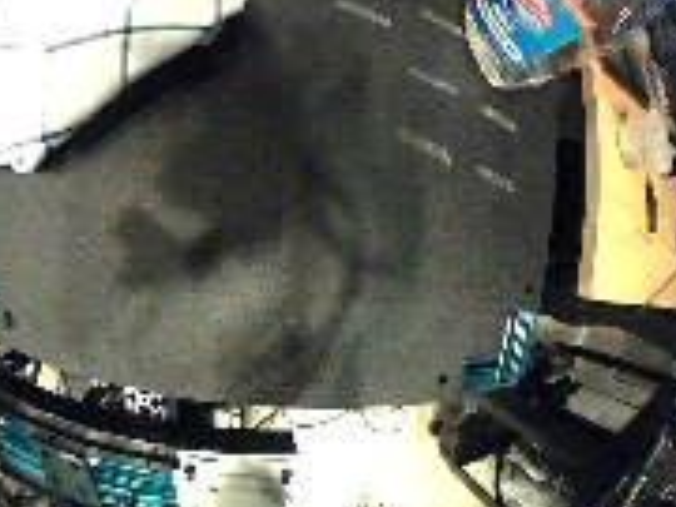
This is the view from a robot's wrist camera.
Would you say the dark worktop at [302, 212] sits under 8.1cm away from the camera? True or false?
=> False
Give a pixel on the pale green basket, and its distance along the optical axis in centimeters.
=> I can't find the pale green basket in this picture.
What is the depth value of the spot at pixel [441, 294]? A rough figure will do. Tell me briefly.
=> Maybe 22cm.
